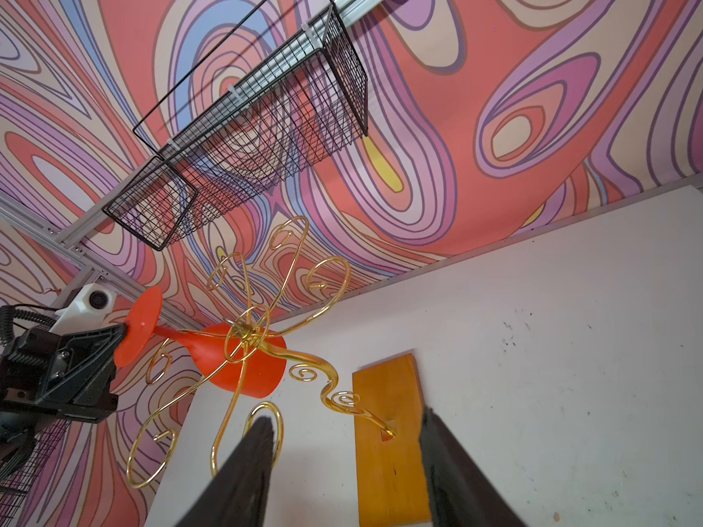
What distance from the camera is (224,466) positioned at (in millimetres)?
71

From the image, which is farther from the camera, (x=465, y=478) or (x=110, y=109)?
(x=110, y=109)

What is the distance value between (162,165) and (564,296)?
0.69 meters

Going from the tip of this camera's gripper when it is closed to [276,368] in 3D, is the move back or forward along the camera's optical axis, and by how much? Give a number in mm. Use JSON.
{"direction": "forward", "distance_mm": 287}

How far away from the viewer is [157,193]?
1.990 ft

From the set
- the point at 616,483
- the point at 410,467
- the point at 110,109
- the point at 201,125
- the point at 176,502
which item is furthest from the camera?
the point at 176,502

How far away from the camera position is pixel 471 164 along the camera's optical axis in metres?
0.51

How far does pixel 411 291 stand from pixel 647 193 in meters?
0.42

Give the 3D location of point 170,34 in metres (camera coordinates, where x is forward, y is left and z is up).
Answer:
(0.419, 0.264, 0.313)

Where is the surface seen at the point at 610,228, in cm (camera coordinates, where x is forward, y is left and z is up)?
(49.3, -41.9, 5.4)

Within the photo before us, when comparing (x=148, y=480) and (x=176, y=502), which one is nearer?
(x=176, y=502)

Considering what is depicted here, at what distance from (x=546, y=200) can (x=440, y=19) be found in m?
0.34

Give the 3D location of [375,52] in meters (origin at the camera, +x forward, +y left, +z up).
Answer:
(0.415, -0.032, 0.278)

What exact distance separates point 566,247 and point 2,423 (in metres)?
0.76

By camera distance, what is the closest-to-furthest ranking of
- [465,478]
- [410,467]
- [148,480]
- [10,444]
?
1. [465,478]
2. [10,444]
3. [410,467]
4. [148,480]

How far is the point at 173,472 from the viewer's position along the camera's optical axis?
678mm

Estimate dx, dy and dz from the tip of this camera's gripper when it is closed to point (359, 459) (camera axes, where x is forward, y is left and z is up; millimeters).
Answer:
(361, -16, -233)

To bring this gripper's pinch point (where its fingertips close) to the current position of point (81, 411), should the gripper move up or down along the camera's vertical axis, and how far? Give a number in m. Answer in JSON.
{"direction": "down", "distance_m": 0.090}

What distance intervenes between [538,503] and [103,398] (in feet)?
1.63

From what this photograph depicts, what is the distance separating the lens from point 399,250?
655 mm

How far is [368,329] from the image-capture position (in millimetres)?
630

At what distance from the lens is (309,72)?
1.413 feet

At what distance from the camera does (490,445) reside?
40.1cm

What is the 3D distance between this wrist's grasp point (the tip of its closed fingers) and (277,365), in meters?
0.31

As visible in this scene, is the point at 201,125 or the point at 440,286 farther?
the point at 440,286

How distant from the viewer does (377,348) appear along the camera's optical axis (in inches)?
23.25

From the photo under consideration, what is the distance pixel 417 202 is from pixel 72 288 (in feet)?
2.64
